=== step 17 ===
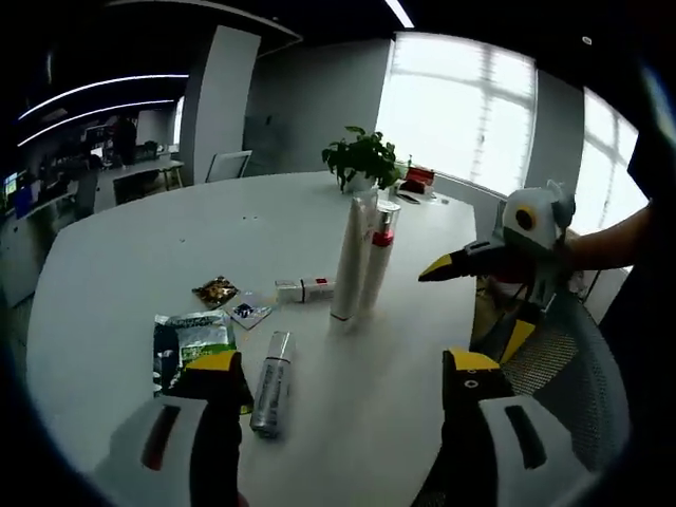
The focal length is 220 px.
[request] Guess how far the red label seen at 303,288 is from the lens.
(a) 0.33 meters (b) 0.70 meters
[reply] a
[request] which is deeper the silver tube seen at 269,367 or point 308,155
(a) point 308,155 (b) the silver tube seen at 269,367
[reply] a
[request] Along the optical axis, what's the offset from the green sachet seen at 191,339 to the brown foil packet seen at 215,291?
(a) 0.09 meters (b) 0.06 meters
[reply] a
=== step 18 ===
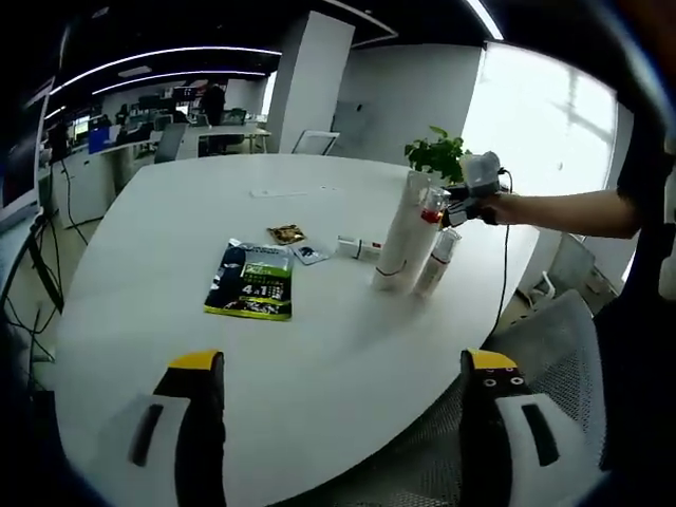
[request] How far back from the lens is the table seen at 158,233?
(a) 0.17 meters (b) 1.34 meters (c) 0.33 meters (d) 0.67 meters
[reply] c
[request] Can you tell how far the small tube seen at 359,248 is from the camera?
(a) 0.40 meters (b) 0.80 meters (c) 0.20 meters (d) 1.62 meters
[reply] a
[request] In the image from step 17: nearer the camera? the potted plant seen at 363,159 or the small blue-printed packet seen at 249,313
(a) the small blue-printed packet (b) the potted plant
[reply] a
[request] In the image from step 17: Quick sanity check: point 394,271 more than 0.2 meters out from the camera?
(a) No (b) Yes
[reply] b
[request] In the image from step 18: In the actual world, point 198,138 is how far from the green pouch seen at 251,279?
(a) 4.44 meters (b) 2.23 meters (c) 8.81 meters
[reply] b
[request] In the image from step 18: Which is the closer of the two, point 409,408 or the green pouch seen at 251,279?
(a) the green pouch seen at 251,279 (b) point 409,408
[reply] b
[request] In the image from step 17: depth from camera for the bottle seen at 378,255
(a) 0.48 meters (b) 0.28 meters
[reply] b
